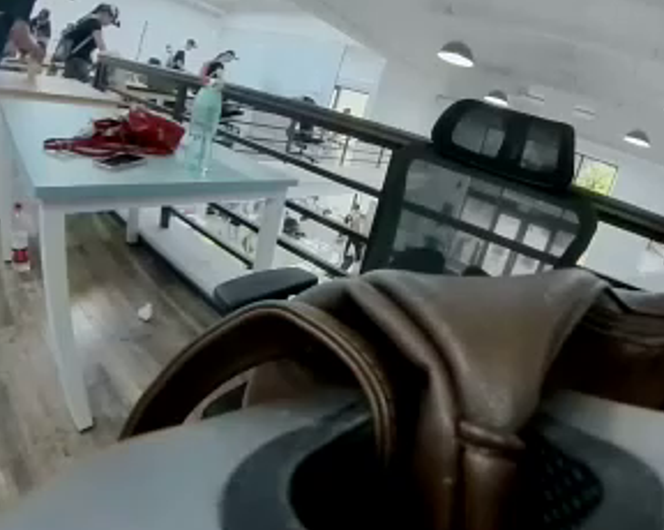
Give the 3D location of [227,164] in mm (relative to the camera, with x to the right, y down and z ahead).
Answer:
(-365, -328, 1171)

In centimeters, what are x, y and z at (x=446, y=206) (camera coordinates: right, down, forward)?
(27.0, -13.8, 79.1)

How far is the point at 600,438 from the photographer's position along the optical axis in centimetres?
6.1

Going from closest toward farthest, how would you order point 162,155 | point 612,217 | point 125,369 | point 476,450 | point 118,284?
point 476,450 < point 612,217 < point 162,155 < point 125,369 < point 118,284

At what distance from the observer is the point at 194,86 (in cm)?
173.2

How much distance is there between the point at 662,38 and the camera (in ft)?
7.212

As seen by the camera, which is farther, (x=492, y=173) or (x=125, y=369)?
(x=125, y=369)

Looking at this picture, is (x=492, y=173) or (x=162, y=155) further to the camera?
(x=162, y=155)

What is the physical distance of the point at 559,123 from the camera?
61.2 centimetres

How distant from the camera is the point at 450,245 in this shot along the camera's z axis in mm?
783

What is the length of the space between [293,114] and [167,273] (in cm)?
111.5

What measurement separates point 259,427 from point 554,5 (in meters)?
4.825

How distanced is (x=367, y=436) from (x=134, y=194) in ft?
2.954

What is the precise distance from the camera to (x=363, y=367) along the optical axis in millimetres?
94

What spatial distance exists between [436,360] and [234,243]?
1773 millimetres

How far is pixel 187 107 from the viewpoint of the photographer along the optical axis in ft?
6.166

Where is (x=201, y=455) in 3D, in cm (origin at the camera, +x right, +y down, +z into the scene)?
(-2.9, 4.0, 7.3)

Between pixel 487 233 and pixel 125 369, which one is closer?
pixel 487 233

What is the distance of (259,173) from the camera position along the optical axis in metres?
1.177

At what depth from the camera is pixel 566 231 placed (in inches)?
24.87

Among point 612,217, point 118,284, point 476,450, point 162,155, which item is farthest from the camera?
point 118,284

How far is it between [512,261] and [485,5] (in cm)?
452.4

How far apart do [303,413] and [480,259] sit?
735 millimetres
